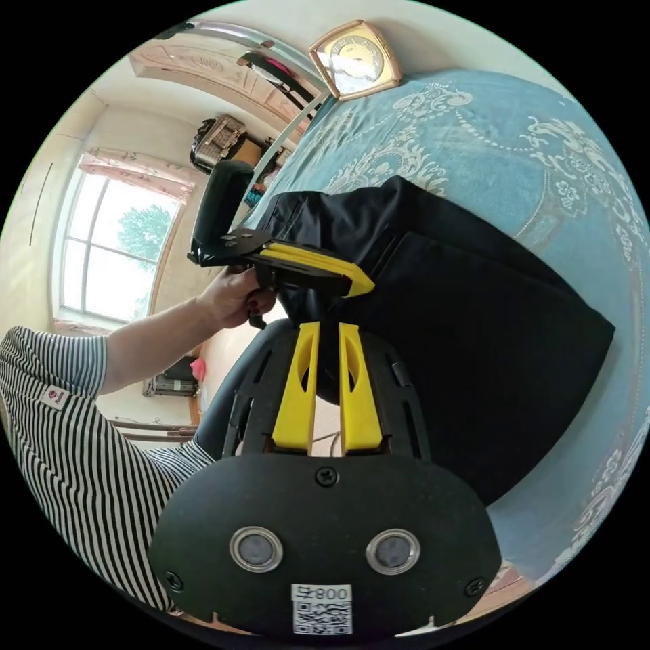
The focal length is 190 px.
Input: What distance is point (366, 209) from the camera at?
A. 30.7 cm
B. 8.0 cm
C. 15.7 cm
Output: A. 30.7 cm
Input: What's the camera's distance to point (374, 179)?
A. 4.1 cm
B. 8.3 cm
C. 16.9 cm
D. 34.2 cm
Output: D. 34.2 cm
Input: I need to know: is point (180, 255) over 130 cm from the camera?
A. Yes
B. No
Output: A. Yes
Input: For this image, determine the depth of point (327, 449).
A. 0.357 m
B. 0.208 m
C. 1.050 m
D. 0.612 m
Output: C. 1.050 m
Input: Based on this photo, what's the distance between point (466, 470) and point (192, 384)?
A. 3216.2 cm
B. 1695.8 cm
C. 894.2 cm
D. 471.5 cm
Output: D. 471.5 cm
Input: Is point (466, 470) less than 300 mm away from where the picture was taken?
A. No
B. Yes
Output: B. Yes
